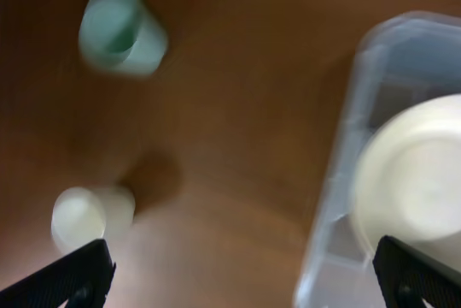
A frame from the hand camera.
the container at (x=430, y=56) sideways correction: Right by 17 cm
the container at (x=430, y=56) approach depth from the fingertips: 20 cm
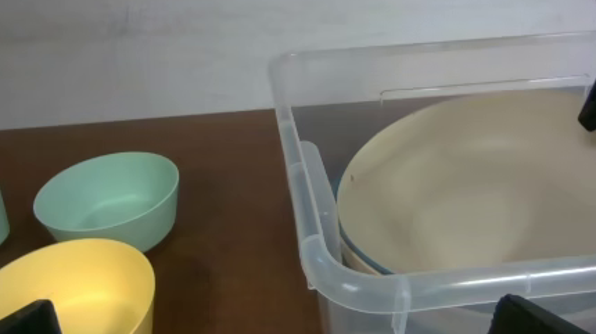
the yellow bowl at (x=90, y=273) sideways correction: Left by 13 cm
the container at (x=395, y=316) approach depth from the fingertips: 6 cm
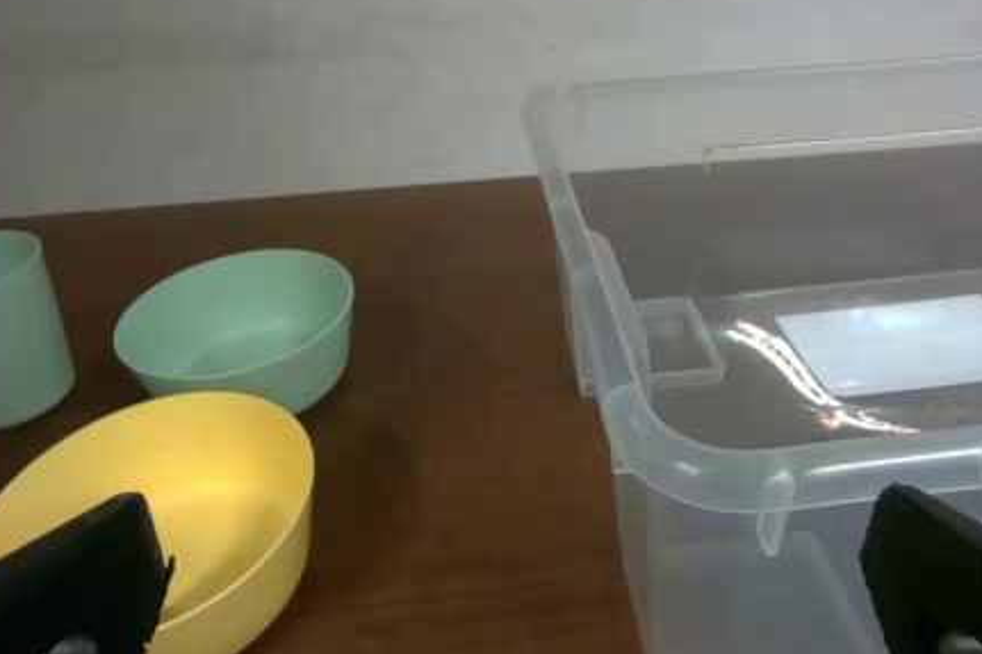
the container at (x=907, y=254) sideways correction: Right by 23 cm
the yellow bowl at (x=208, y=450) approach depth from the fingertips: 18 cm
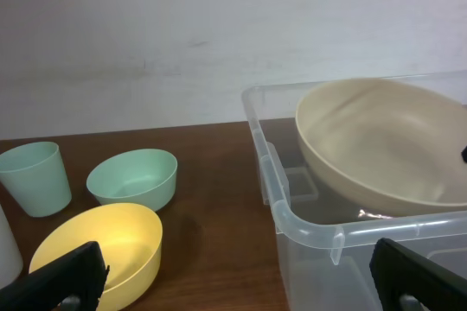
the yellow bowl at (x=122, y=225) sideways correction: Left by 13 cm
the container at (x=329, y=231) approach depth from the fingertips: 6 cm
